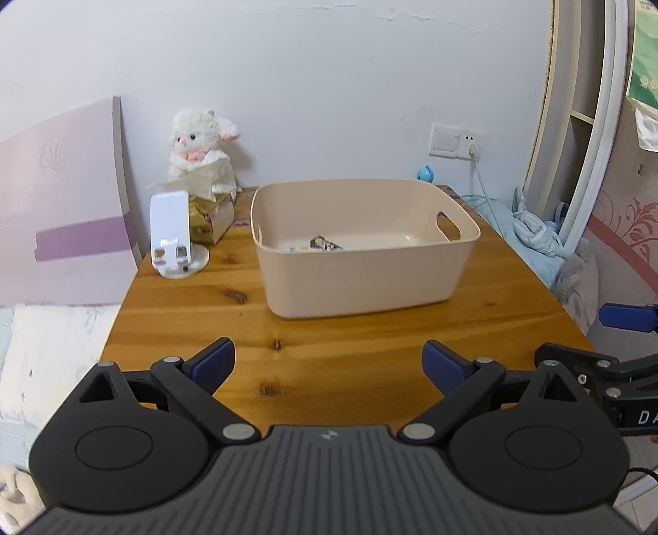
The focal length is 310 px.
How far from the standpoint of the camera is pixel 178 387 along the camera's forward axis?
7.6 centimetres

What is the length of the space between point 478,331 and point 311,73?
62.2 cm

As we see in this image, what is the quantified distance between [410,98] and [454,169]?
25.2 centimetres

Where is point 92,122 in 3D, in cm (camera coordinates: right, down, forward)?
(-55.6, -34.0, 49.4)

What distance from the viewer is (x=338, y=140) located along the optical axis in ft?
2.32

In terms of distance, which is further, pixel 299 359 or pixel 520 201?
pixel 520 201

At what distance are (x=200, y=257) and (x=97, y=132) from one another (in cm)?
43.7

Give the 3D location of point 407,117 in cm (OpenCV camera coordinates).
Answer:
(19.5, -38.0, 69.4)

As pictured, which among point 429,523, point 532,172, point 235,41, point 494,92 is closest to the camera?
point 429,523

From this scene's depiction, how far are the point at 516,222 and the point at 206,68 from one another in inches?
35.04

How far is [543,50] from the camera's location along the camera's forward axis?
0.57 meters

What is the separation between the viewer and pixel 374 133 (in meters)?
0.71

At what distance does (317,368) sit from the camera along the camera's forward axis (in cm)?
34.1

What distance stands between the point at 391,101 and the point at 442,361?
28.15 inches

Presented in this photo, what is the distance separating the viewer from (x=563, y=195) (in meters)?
0.87

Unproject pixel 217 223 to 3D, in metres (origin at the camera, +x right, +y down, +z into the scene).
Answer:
(-0.205, -0.082, 0.528)

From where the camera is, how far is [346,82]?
2.029 feet

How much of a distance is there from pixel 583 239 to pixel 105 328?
4.140 ft

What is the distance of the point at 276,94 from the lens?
0.61 metres

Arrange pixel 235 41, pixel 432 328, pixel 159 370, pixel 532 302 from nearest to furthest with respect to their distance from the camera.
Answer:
pixel 159 370 → pixel 432 328 → pixel 532 302 → pixel 235 41

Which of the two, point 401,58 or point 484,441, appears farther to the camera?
point 401,58

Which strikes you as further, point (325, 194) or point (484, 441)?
point (325, 194)

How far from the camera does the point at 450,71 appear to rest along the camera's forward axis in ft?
2.04
